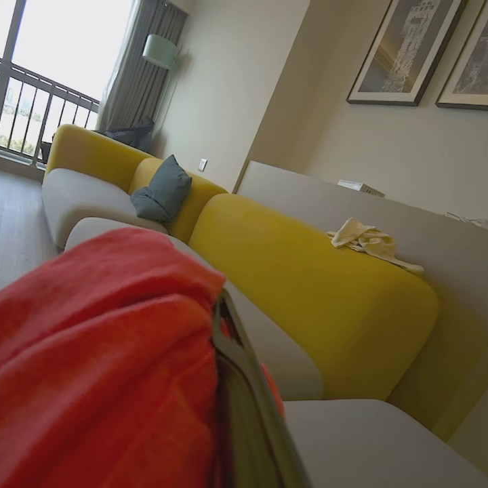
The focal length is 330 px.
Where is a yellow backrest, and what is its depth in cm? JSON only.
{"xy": [351, 306], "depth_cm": 88.0}
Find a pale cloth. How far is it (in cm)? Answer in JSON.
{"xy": [357, 236], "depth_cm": 100.2}
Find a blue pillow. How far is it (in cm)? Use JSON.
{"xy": [158, 198], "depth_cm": 179.4}
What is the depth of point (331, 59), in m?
1.90
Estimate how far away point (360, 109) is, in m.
1.68
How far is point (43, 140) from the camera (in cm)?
313.0
